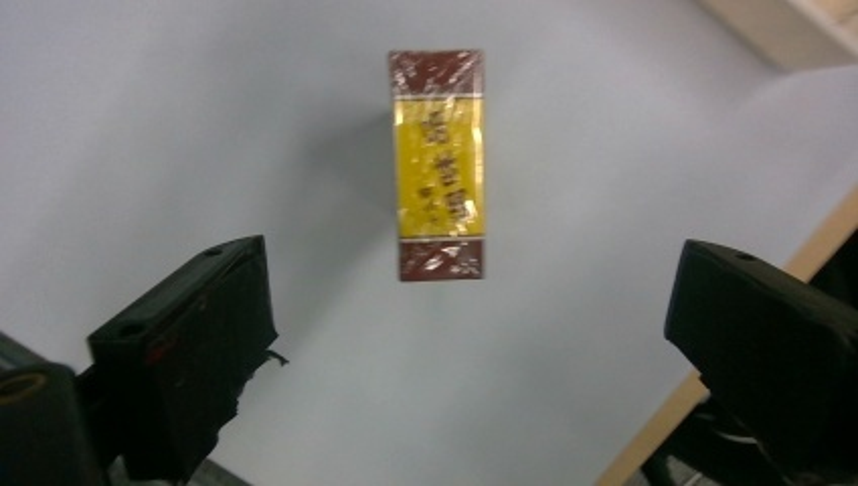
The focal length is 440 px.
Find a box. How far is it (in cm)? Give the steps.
Pixel: (436, 165)
Opposite edges: (435, 52), (443, 280)
Span in the image = √((443 - 435)² + (280 - 52)²) = 228 px
Real span ≈ 5.8 cm
Distance = focal length · real span / span in the image = 440 · 5.8 / 228 = 11.2 cm
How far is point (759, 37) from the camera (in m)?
0.209
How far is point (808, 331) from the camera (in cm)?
6.1
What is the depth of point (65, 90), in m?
0.219
